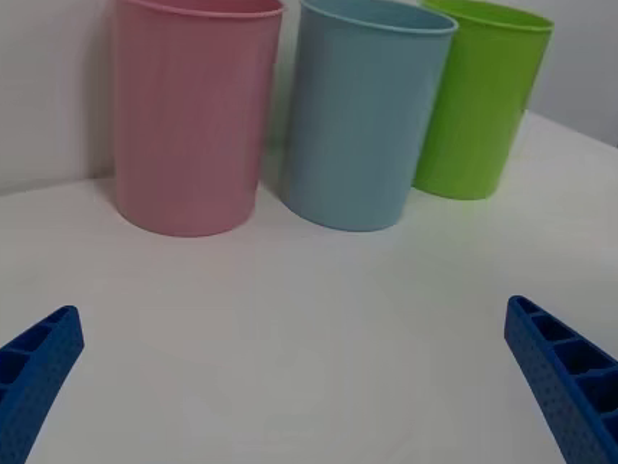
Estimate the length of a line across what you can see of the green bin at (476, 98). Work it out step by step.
Real size ≈ 26.2 cm
Edges: (480, 199), (488, 3)
Size in pixels = √((488 − 480)² + (199 − 3)²) = 196 px
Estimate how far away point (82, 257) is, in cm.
50.1
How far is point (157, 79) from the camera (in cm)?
48.8
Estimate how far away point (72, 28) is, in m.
0.552
